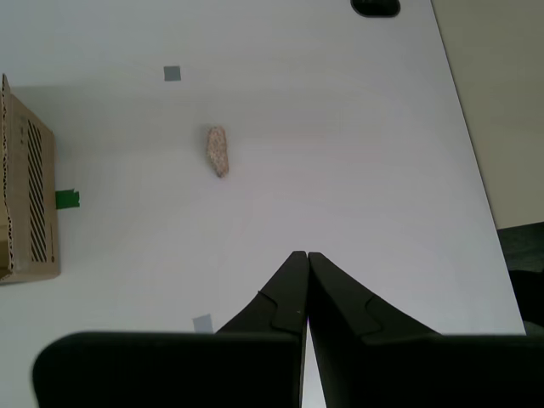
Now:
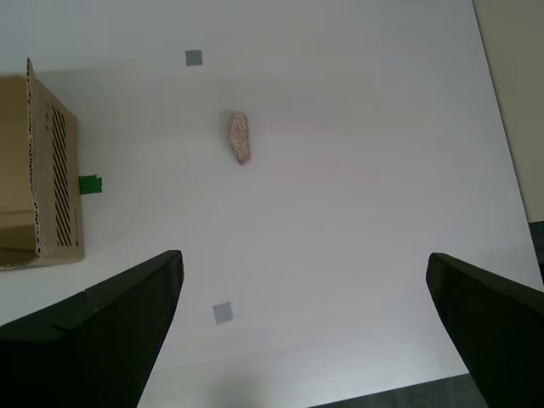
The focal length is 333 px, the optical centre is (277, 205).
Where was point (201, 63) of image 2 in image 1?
[179, 78]
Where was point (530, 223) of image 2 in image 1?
[498, 230]
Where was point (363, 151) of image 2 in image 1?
[339, 163]
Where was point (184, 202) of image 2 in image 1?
[162, 215]
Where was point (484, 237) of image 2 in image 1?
[456, 244]
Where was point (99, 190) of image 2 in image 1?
[77, 205]
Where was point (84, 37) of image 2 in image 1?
[62, 54]
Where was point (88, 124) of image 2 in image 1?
[66, 139]
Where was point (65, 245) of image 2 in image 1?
[39, 260]
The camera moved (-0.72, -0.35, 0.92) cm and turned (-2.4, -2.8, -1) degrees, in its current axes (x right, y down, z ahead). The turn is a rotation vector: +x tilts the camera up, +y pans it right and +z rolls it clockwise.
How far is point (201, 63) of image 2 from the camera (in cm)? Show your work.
Same point in image 1: (179, 78)
Lens distortion: small
Without the rotation = (179, 78) rotated by (2.4, 2.8, 1) degrees = (197, 62)
Disparity in x = 197 − 201 = -4 px, too small to triangulate
Estimated depth ≈ 49.5 cm
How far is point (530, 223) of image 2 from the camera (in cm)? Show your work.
Same point in image 1: (498, 230)
Lens distortion: small
Without the rotation = (498, 230) rotated by (2.4, 2.8, 1) degrees = (521, 221)
Disparity in x = 521 − 530 = -9 px, too small to triangulate
Estimated depth ≈ 53.5 cm
